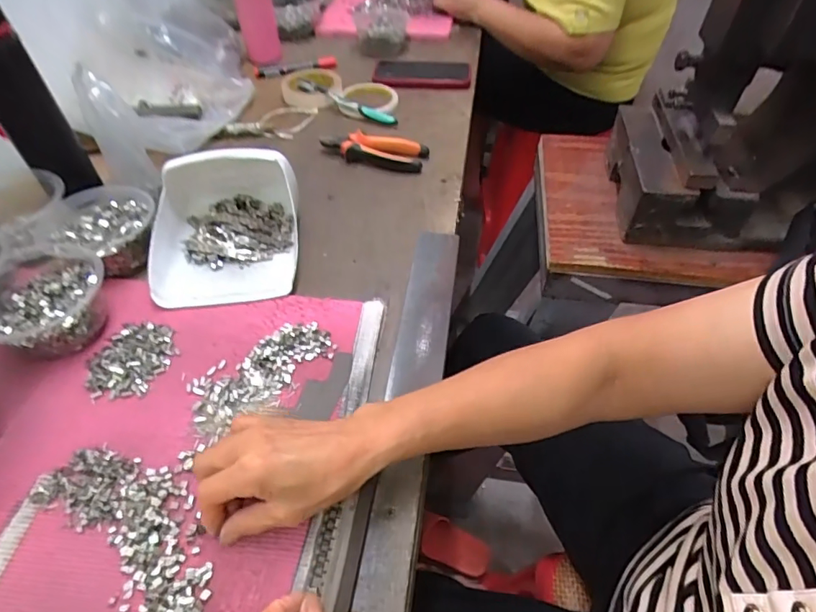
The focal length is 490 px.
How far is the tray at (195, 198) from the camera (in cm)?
53.2
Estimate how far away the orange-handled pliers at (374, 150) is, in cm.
68.2
